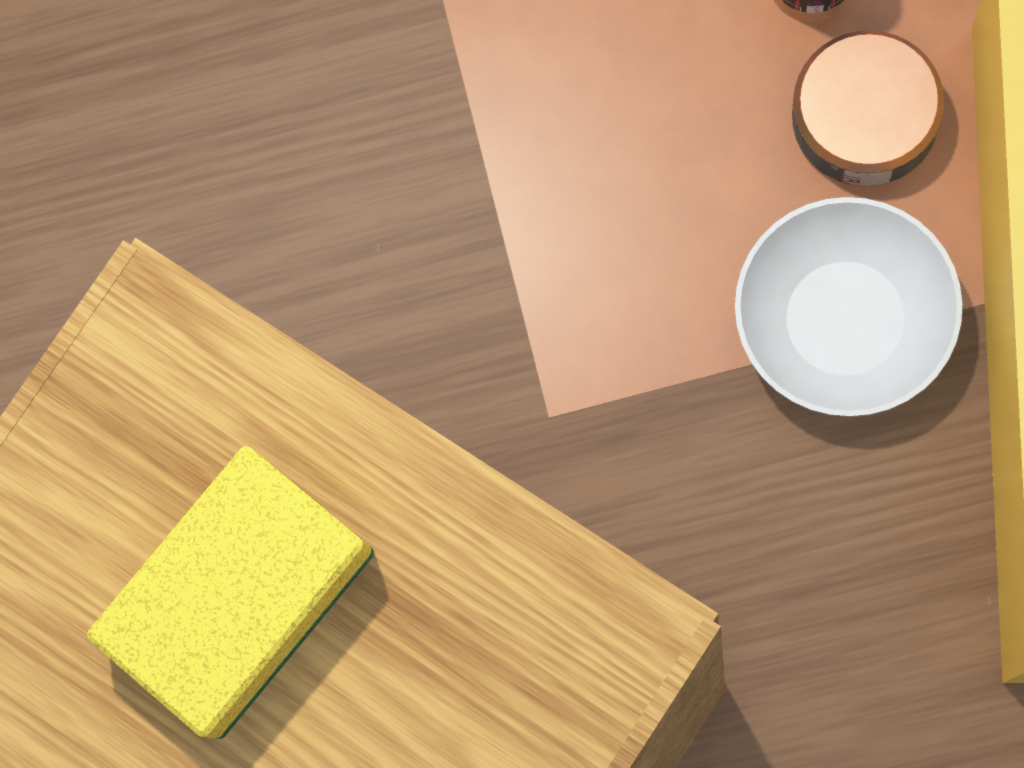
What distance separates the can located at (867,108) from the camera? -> Approx. 47.7 inches.
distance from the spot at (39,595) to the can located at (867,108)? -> Approx. 23.3 inches.
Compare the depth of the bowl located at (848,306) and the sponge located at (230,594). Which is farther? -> The bowl.
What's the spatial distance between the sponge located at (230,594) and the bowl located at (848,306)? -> Approx. 21.1 inches.
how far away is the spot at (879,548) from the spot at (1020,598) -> Approx. 4.6 inches.
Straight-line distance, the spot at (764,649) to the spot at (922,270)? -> Approx. 9.1 inches.
